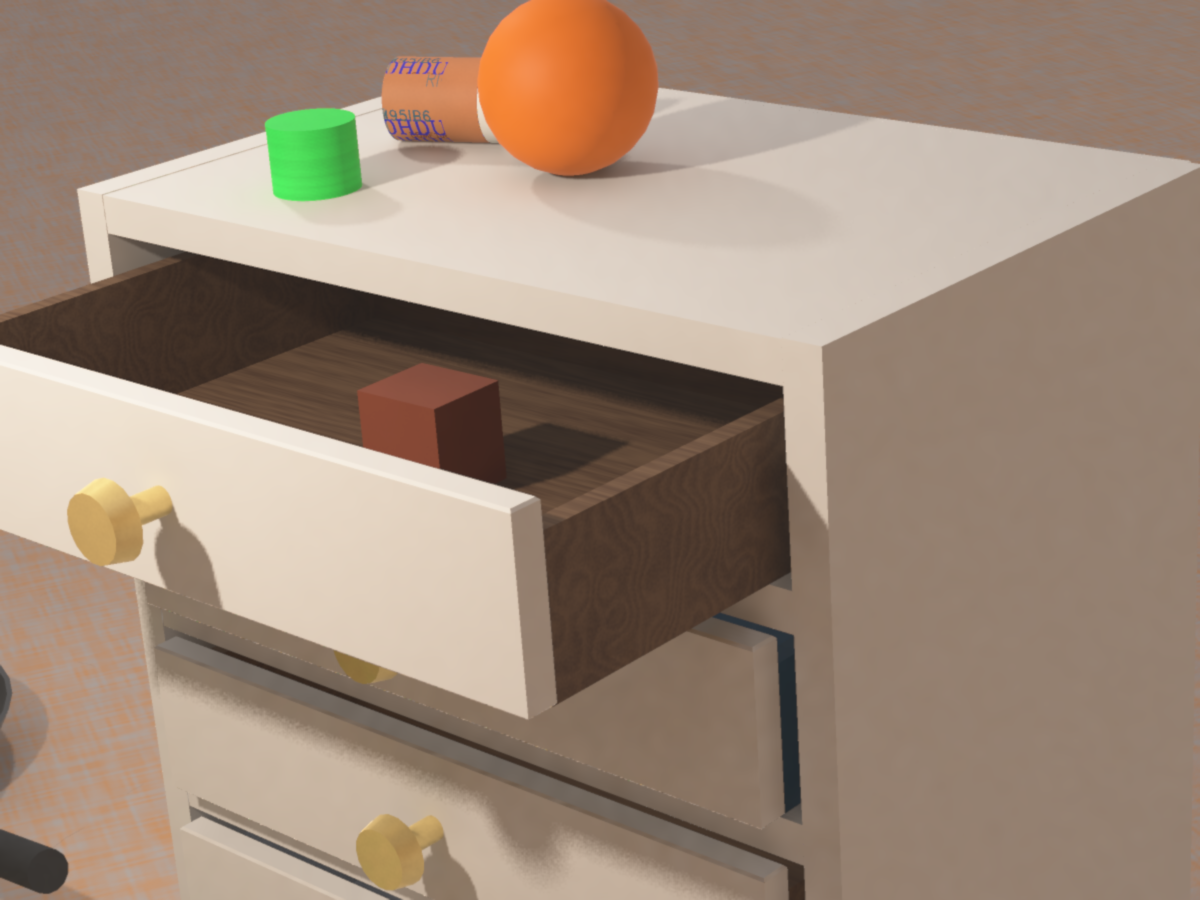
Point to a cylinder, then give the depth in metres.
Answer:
(313, 154), 0.933 metres

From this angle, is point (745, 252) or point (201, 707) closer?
point (745, 252)

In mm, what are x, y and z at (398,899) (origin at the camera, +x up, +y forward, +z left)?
(-195, 1106, 87)

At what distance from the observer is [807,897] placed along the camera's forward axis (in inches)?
32.63

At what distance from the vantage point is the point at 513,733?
2.904 ft

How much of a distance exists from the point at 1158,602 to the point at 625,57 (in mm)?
280

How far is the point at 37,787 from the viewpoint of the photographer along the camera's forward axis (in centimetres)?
143.7

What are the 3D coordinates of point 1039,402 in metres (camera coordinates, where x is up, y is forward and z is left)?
(0.016, 0.850, -0.146)

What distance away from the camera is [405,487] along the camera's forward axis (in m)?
0.722

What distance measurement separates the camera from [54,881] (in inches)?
48.11

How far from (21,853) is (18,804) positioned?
202 mm

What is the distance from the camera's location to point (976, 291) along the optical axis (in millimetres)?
807

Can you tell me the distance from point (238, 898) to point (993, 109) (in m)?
1.854

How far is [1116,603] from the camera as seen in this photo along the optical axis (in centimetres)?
91.8

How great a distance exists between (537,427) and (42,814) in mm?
594

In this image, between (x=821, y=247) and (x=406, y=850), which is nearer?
(x=821, y=247)

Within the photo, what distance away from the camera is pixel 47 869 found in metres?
1.219

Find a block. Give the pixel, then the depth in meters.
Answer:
[436,421], 0.852 meters

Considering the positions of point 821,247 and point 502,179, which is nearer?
point 821,247
